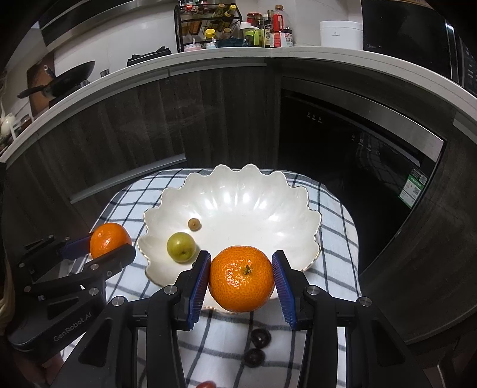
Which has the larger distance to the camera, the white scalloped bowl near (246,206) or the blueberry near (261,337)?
the white scalloped bowl
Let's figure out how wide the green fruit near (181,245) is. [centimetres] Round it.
5 centimetres
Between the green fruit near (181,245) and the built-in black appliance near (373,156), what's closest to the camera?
the green fruit
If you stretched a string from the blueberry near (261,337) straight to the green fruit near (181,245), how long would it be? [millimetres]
173 millimetres
